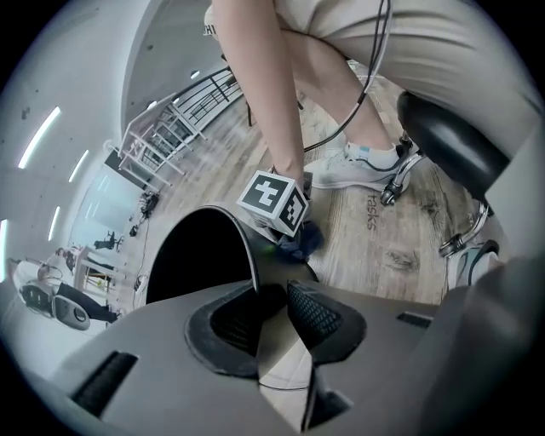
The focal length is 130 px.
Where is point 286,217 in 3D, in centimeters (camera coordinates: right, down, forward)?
(1.9, 0.0, 17.7)

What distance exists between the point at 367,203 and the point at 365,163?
111 mm

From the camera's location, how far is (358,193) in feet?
1.056

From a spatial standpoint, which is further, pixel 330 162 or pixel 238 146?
pixel 238 146

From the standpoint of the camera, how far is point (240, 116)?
4.453ft

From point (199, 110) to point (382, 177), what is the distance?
3.567m

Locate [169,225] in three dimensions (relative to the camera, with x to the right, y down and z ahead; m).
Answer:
(-0.816, 0.057, 0.847)

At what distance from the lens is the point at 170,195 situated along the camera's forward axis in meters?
1.177

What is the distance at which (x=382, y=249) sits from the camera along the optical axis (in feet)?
0.784

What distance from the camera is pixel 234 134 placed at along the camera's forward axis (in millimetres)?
1056

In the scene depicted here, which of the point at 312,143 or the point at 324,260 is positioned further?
the point at 312,143

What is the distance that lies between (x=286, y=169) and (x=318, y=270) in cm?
24.2

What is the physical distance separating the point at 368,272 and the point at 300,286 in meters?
0.249

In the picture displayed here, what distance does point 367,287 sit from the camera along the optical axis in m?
0.223

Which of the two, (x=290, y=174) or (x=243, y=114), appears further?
(x=243, y=114)

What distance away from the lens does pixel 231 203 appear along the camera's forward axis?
567 millimetres

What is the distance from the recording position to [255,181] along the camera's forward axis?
0.612 feet

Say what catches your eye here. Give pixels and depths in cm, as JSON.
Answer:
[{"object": "white shoe", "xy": [358, 166], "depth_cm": 26.5}]
